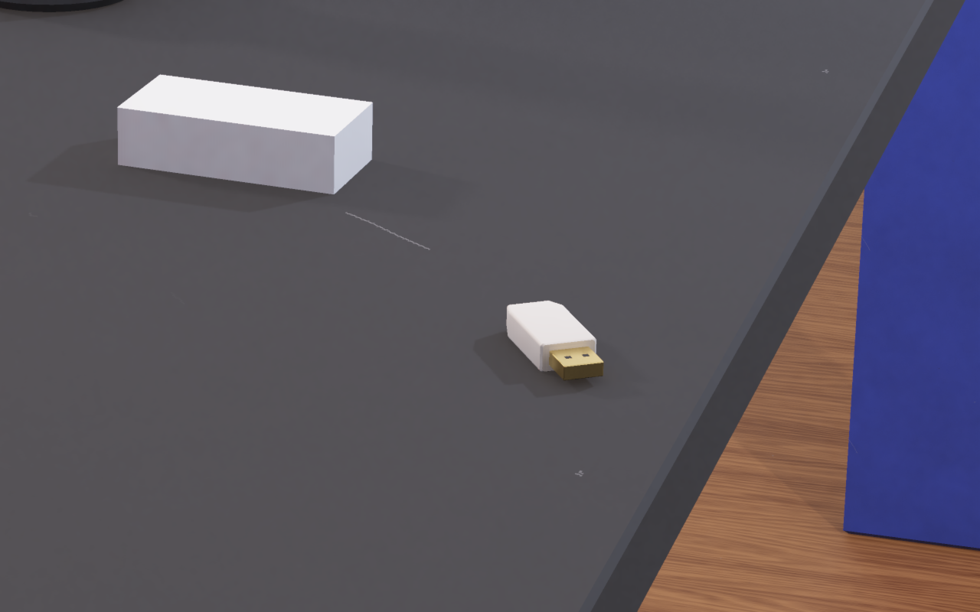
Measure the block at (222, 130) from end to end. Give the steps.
True size ≈ 8.2 cm
Edges: (118, 117), (372, 150)
Apparent size = √((372 - 118)² + (150 - 117)²) = 256 px
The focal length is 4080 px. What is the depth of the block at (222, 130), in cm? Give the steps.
Distance from the camera = focal length · true size / apparent size = 4080 · 8.2 / 256 = 130.7 cm
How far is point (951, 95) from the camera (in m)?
3.096
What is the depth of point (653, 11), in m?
1.469
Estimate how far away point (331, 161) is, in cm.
127.9
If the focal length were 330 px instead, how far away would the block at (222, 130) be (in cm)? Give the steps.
Distance from the camera = focal length · true size / apparent size = 330 · 8.2 / 256 = 10.6 cm
